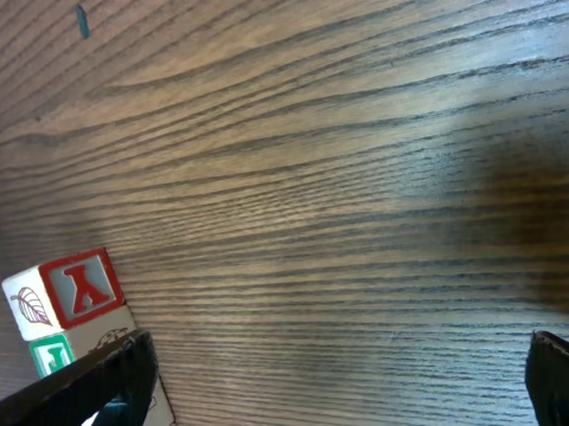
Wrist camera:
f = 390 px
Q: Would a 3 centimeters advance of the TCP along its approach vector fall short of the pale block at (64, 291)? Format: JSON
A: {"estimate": true}
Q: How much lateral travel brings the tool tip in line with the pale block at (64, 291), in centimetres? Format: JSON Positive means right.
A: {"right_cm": -11.6}
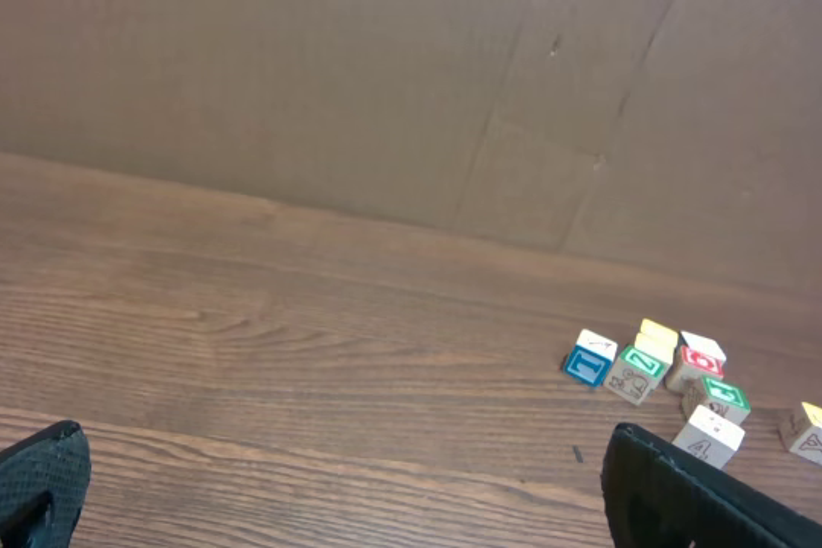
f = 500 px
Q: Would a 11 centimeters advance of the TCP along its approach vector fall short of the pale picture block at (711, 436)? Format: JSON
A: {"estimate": true}
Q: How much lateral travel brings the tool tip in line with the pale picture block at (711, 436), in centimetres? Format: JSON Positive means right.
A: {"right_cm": 25.3}
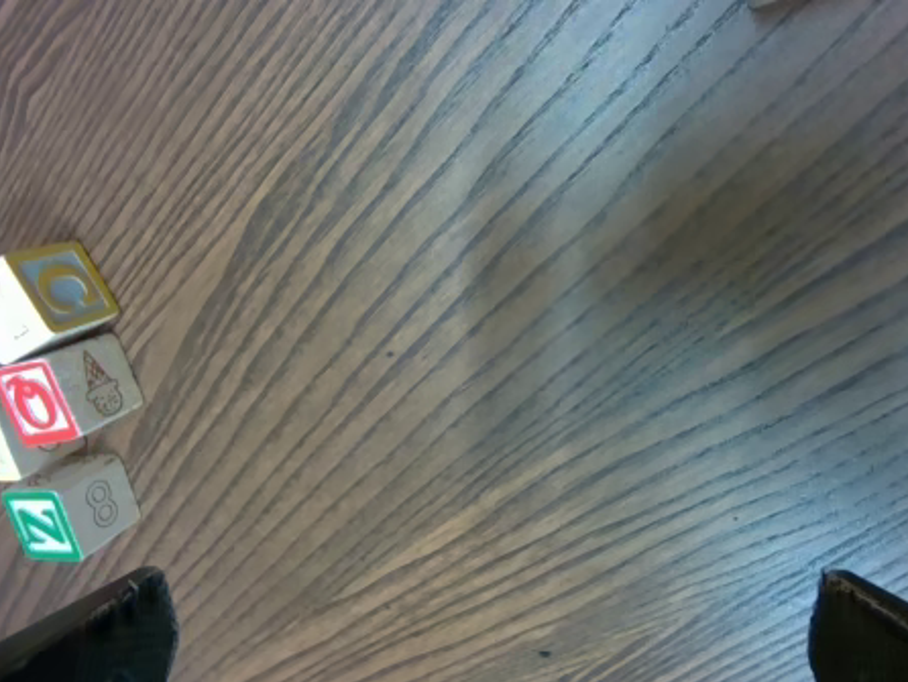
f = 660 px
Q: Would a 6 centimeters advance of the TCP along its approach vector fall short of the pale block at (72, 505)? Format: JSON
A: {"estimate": true}
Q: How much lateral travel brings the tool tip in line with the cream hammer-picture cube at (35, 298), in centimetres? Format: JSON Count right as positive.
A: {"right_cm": -14.8}
